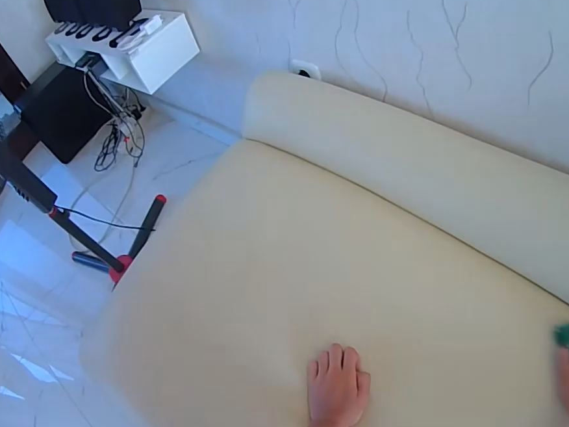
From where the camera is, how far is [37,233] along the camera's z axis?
64.05 inches

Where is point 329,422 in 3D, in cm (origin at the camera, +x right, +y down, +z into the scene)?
(5.9, 30.3, 52.2)

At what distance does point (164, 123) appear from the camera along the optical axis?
158.1cm

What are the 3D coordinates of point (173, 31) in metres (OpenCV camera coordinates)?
(-0.313, -0.501, 0.982)

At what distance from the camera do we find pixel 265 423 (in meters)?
0.632

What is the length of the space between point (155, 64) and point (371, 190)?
686 mm

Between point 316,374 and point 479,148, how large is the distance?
1.648ft

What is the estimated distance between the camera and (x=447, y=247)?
2.182 ft

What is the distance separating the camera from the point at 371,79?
768 millimetres

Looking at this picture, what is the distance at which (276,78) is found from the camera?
906mm

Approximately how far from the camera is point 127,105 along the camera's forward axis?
169.0cm

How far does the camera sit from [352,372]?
0.553 meters

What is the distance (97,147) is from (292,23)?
3.912 feet

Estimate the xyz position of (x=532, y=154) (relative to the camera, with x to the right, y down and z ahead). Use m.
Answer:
(0.433, -0.124, 0.612)

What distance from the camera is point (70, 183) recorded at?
1.631 m
